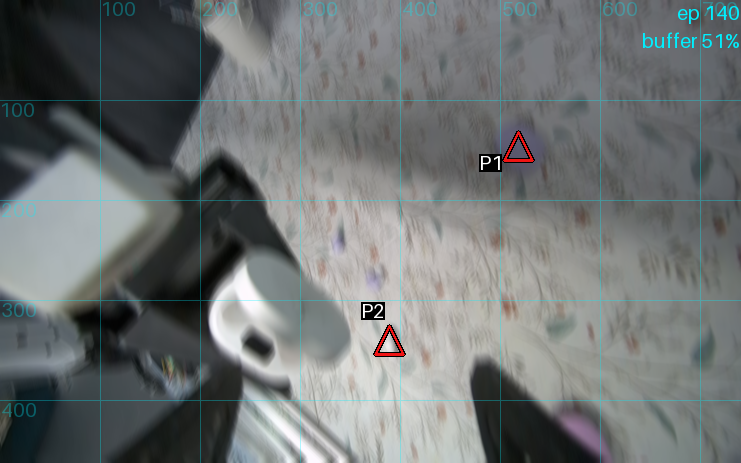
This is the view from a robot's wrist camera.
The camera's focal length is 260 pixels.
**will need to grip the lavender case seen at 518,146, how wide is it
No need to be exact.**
~6 centimetres

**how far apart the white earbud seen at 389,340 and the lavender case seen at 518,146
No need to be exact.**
~28 centimetres

